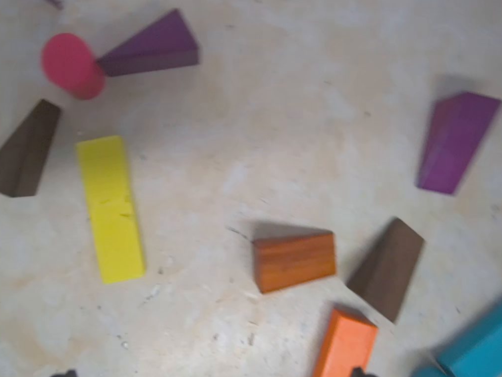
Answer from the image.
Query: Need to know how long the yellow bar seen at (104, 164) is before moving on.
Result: I'd say 87 mm.
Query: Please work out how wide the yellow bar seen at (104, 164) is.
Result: My estimate is 28 mm.
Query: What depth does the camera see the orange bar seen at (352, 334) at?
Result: The depth is 225 mm.
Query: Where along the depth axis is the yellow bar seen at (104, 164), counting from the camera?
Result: The camera is 213 mm from the yellow bar seen at (104, 164).
